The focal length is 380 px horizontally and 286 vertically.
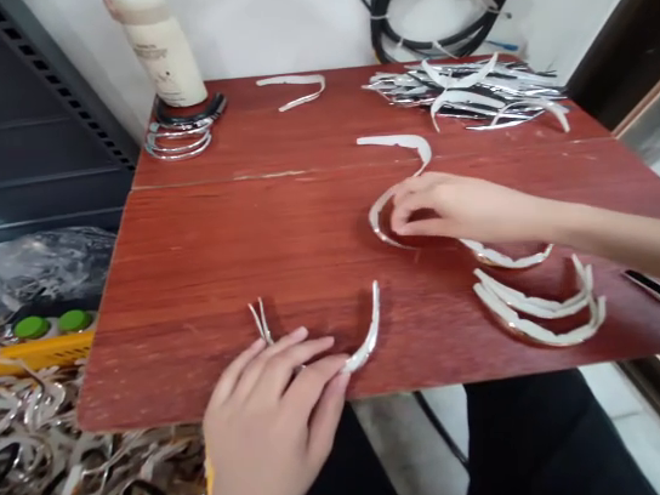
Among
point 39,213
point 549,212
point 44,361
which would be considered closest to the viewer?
point 549,212

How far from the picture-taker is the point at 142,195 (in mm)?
417

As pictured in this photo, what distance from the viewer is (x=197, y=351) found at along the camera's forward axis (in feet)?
1.04

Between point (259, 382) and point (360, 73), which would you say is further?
point (360, 73)

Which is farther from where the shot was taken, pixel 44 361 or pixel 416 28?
pixel 44 361

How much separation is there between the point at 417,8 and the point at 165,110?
1.374ft

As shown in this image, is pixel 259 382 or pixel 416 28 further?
pixel 416 28

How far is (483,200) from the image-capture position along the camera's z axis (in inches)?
11.15

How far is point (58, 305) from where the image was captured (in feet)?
2.49

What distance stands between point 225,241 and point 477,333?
9.72 inches

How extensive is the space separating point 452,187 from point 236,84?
42.5cm

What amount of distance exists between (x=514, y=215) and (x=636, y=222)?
0.07 meters

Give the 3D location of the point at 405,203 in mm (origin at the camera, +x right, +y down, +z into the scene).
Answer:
(67, -55, 343)

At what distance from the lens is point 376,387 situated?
310mm

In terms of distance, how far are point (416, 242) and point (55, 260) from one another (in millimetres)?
748

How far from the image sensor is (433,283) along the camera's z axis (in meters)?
0.35

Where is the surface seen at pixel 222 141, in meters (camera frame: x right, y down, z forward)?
(-0.139, -0.183, 0.465)

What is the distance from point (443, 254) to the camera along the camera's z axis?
0.37m

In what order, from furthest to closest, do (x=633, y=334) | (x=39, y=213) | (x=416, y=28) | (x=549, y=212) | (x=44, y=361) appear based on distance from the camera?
(x=39, y=213) > (x=44, y=361) > (x=416, y=28) > (x=633, y=334) > (x=549, y=212)

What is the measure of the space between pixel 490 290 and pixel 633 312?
0.393ft

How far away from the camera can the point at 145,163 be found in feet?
1.46

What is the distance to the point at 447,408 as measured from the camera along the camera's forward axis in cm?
81.1

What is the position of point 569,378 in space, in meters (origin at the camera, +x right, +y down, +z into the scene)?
(0.261, 0.185, 0.466)
